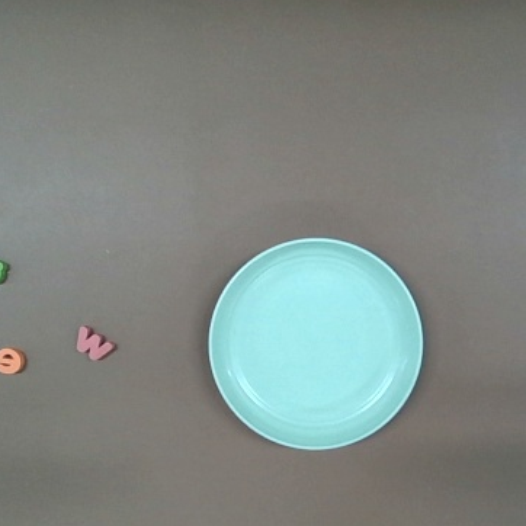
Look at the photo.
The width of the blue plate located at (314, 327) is 7.8 inches.
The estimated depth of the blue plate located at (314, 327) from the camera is 21.3 inches.
